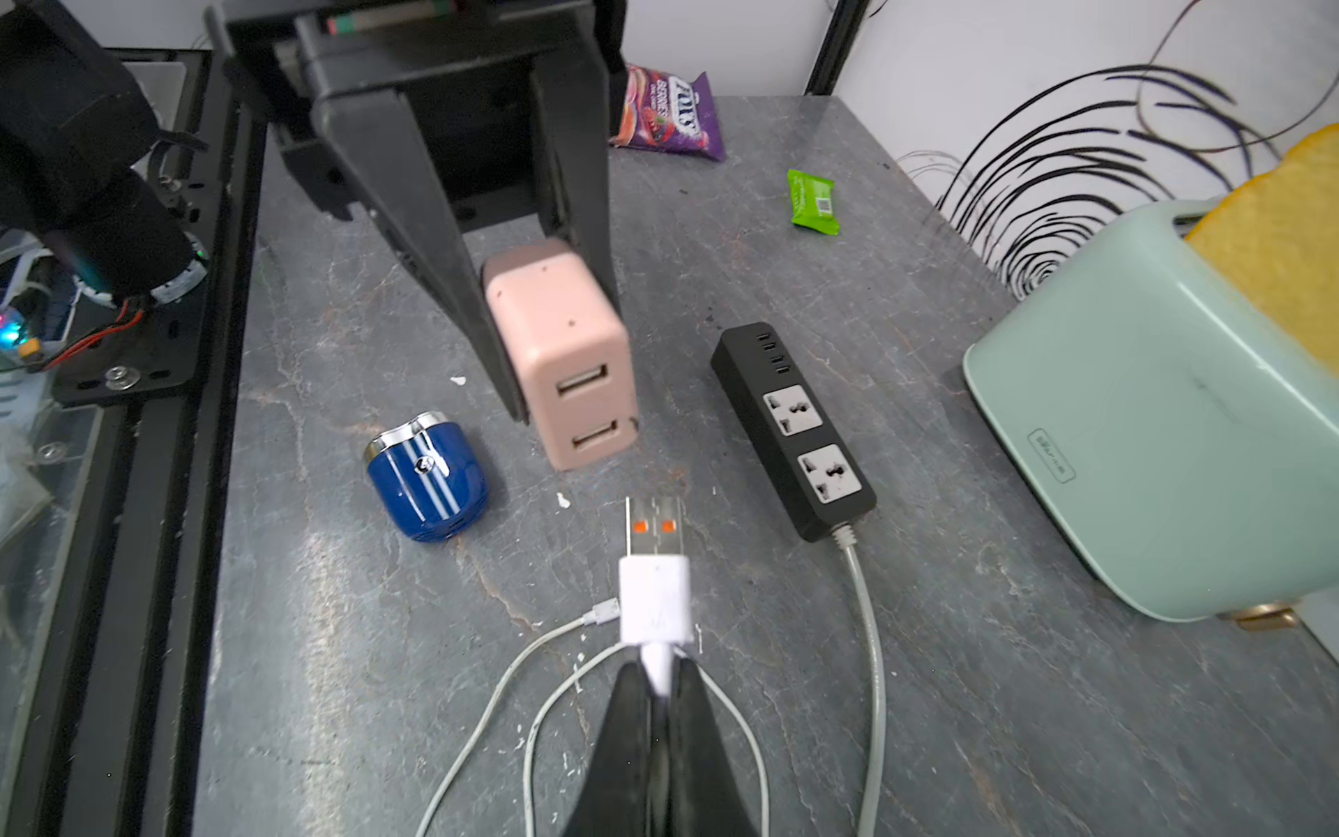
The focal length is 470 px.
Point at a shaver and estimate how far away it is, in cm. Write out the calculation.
Pixel: (427, 479)
Edges: (401, 425), (455, 533)
Size in pixels = sqrt((455 - 401)**2 + (533 - 425)**2) = 121 px
True size ~ 7.0 cm
Distance = focal length * true size / size in pixels = 470 * 7.0 / 121 = 27.2 cm
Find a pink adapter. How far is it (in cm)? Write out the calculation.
Pixel: (559, 340)
Edges: (514, 370), (626, 329)
Size in pixels = sqrt((626 - 514)**2 + (370 - 329)**2) = 119 px
True size ~ 2.6 cm
Distance = focal length * true size / size in pixels = 470 * 2.6 / 119 = 10.3 cm
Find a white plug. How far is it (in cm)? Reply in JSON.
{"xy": [653, 580], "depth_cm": 9.3}
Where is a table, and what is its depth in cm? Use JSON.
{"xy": [1016, 723], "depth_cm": 28.6}
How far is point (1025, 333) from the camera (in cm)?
35.5
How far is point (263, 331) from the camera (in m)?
0.335
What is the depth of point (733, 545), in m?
0.313
